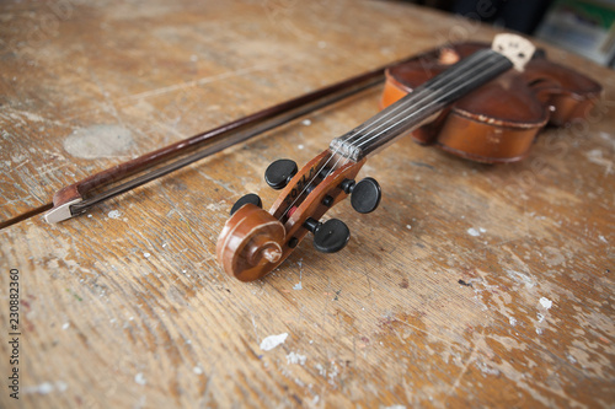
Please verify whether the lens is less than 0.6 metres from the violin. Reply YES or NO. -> YES
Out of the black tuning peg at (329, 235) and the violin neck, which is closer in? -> The black tuning peg, it seems.
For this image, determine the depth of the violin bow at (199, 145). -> About 0.459 metres from the camera.
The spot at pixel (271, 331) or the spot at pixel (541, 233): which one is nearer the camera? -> Should be the spot at pixel (271, 331).
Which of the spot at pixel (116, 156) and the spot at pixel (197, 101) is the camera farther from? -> Looks like the spot at pixel (197, 101).
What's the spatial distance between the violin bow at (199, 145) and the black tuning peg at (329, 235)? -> approx 0.189 metres
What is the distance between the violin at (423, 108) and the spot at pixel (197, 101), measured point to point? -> Around 0.252 metres, point to point.
